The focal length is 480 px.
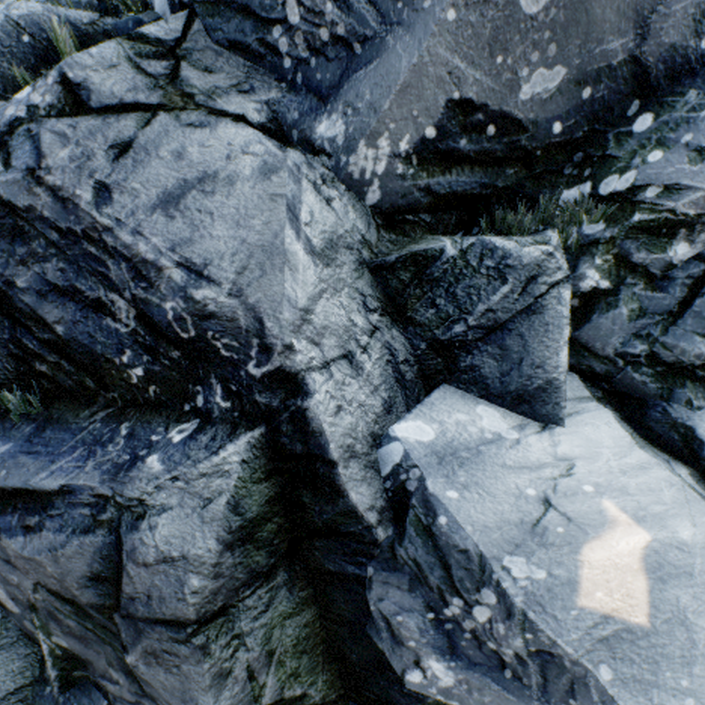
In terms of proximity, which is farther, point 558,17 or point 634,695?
point 558,17

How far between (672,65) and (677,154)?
748mm

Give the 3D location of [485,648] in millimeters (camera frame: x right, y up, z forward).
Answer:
(1077, -2415, 3983)

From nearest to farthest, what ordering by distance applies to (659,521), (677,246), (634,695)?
(634,695), (659,521), (677,246)

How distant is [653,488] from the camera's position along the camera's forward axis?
457cm

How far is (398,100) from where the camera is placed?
12.9ft

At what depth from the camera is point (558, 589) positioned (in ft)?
12.0

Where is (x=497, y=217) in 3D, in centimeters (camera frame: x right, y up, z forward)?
(142, 133, 483)

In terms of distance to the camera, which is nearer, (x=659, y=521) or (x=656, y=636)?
(x=656, y=636)

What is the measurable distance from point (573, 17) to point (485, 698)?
553 centimetres

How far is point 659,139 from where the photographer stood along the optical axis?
4.34 metres

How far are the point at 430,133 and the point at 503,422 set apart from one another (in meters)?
2.68

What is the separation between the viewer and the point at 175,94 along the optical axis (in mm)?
4015

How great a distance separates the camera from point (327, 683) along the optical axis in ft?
17.0

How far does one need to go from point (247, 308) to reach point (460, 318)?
194cm

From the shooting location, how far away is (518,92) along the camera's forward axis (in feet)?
13.5

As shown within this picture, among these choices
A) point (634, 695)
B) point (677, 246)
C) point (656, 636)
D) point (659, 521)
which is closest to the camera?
point (634, 695)

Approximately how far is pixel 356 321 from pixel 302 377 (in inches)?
29.9

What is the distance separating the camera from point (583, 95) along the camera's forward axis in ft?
14.0

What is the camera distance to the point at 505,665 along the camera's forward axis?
154 inches

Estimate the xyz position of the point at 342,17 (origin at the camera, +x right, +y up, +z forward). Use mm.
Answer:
(-86, 2615, 3767)

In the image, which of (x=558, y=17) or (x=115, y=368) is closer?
(x=558, y=17)

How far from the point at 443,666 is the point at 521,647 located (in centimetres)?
93
